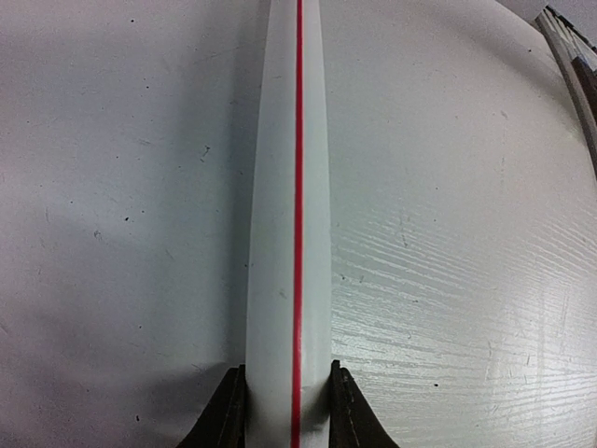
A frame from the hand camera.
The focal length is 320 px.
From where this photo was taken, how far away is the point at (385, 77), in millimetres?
157
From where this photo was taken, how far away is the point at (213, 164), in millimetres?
120
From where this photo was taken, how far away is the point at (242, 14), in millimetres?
154
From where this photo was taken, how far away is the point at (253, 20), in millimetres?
154
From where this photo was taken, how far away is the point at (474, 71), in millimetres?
184
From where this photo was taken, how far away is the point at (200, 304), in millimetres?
103
